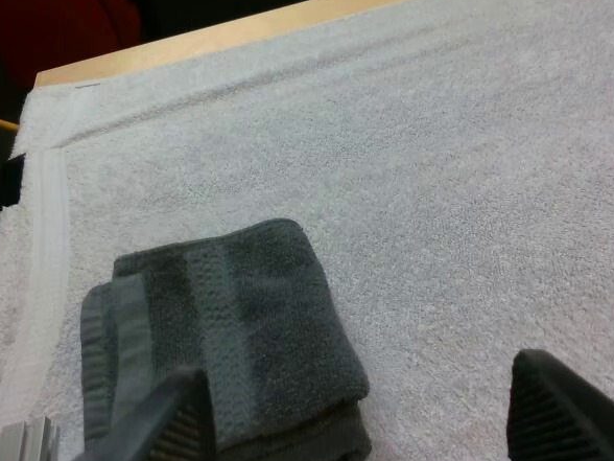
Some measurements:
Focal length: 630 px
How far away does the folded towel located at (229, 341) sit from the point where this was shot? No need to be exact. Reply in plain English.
About 0.34 meters from the camera.

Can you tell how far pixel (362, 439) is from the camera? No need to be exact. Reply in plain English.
Estimated at 0.31 meters.

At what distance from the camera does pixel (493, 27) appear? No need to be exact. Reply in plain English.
About 0.57 meters.

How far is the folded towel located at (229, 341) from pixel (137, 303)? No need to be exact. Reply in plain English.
Roughly 0.07 meters in a straight line.

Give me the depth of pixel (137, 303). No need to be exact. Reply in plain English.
It's roughly 0.37 meters from the lens.

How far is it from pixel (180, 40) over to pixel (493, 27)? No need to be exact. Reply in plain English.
It's about 0.32 meters.

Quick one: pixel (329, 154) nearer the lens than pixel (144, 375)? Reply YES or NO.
NO

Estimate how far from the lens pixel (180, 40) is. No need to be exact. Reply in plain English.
About 0.68 meters from the camera.

